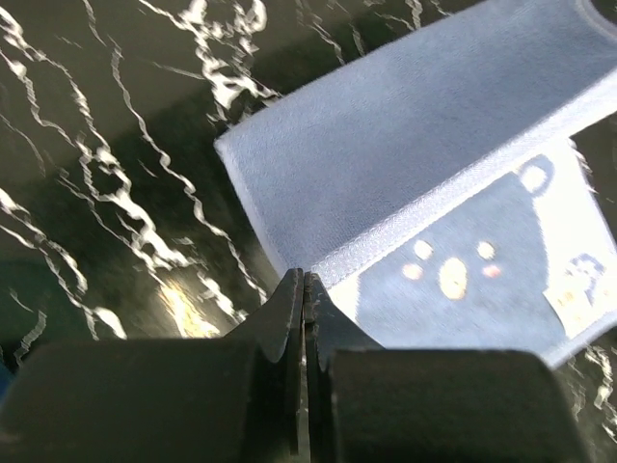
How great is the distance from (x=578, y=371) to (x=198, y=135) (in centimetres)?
38.0

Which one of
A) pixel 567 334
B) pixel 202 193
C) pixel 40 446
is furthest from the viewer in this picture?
pixel 567 334

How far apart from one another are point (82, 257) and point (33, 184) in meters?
0.05

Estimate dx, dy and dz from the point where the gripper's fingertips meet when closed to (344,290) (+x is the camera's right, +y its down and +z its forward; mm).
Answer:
(28, 22, 131)

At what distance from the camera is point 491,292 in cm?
30.4

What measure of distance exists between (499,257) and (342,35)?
21.0cm

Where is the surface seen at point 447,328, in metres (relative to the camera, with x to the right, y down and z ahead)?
(0.109, 0.074, 0.296)

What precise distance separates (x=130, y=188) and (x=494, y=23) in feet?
0.91

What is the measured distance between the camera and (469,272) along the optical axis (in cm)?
29.8

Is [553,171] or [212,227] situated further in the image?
[553,171]

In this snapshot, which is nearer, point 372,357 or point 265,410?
point 372,357

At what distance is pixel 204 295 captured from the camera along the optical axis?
26.0cm

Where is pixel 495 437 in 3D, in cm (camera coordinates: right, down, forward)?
(1.5, 1.6, 2.9)

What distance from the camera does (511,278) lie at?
30.7 centimetres

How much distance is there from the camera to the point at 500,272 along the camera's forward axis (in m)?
0.31

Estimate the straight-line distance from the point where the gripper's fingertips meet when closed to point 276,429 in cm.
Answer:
8.9

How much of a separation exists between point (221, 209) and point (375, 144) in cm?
11.1

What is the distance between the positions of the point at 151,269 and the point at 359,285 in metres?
0.15

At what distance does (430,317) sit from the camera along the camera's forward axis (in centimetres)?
29.4

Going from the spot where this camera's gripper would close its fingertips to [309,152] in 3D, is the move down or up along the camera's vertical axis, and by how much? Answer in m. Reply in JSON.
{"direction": "up", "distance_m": 0.070}

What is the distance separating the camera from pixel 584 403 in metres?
0.34

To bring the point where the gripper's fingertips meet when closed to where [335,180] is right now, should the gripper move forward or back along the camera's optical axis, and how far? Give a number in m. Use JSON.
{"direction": "forward", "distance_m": 0.072}

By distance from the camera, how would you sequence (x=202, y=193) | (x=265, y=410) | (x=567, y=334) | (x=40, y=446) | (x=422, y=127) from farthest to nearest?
(x=567, y=334) → (x=202, y=193) → (x=422, y=127) → (x=265, y=410) → (x=40, y=446)

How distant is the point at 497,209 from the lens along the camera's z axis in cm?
29.6

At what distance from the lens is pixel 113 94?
23.6 centimetres

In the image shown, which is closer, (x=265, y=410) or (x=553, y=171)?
(x=265, y=410)

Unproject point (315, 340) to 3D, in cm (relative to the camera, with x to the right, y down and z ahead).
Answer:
(0.1, 2.3, 8.1)
